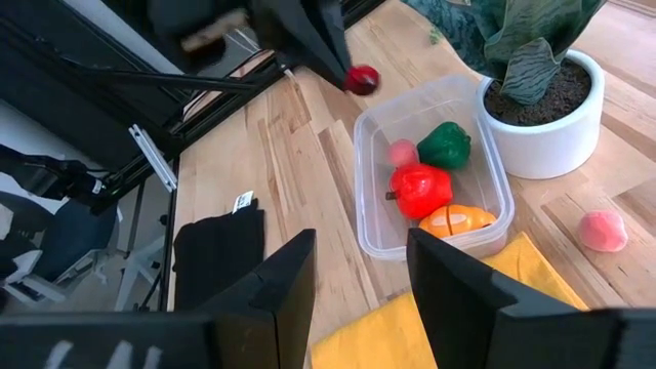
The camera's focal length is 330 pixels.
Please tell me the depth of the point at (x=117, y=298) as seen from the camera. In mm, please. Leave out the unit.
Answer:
1802
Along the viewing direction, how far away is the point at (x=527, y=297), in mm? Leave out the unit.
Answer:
62
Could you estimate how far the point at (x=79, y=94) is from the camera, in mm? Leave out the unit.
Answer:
580
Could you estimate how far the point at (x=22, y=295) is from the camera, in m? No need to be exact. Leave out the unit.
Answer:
1.37
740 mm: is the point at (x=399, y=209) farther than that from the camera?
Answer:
No
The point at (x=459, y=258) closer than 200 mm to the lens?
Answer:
Yes
